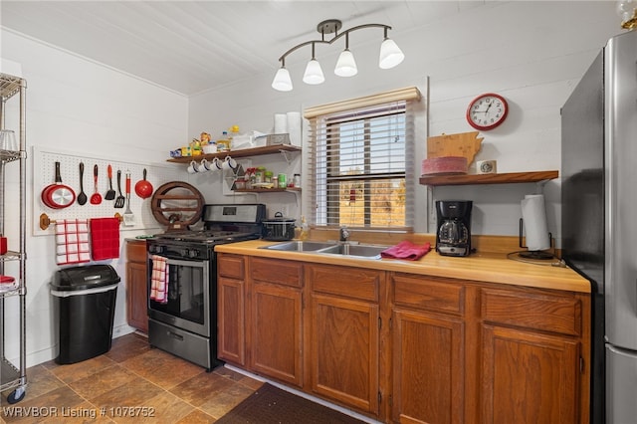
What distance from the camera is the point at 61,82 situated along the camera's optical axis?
8.16 ft

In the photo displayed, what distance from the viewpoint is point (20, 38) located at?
7.43 feet

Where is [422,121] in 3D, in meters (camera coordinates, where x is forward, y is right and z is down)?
(2.19, 0.73, -0.63)

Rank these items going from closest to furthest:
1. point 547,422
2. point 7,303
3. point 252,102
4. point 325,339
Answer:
point 547,422
point 325,339
point 7,303
point 252,102

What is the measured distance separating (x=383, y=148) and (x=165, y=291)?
2.01m

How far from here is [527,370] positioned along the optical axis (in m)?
1.31

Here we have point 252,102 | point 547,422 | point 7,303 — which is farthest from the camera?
point 252,102

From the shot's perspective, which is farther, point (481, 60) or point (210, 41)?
point (210, 41)

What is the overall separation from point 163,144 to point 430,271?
2997 millimetres

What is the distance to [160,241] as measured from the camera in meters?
2.49

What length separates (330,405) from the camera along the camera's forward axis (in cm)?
186

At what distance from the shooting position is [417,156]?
2.20 meters

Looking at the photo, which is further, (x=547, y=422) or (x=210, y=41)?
(x=210, y=41)

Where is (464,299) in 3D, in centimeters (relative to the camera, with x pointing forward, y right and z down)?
(142, 67, 40)

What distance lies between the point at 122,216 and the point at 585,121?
3.37 metres

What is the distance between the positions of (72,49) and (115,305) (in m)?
2.16

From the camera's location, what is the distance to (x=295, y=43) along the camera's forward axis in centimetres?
242

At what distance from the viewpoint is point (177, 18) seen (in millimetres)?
2104

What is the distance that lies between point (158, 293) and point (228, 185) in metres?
1.21

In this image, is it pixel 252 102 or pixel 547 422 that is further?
pixel 252 102

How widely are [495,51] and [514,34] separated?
126 millimetres

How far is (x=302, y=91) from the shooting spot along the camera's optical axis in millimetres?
2721

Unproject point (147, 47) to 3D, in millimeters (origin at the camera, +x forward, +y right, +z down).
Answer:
(2475, -1358, -1310)
